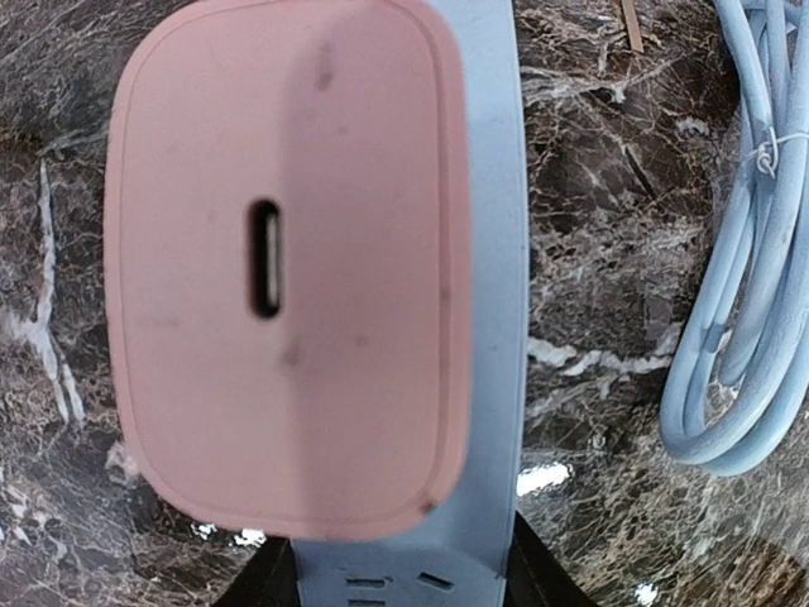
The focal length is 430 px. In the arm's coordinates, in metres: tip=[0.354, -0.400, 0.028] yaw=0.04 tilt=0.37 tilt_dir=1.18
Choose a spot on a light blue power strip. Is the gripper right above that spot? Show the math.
Light blue power strip: pixel (448, 562)
Where the gripper would land: (404, 534)
Gap right in the picture: about 0.006 m
Gap up in the picture: about 0.003 m
Picture right, in the arm's axes = (cos(yaw), sin(yaw)) = (cos(0.04), sin(0.04)) = (0.999, 0.040)
Picture up, in the arm's axes = (-sin(yaw), cos(yaw)) = (-0.040, 0.999)
Move = gap right * picture right + gap up * picture up = 0.006 * (0.999, 0.040) + 0.003 * (-0.040, 0.999) = (0.006, 0.003) m
New position = tip + move = (0.354, -0.400) + (0.006, 0.003) = (0.360, -0.397) m
Distance to move = sqrt(0.006^2 + 0.003^2) = 0.007 m
Lined up (within 0.02 m)? 0.007 < 0.02, so yes
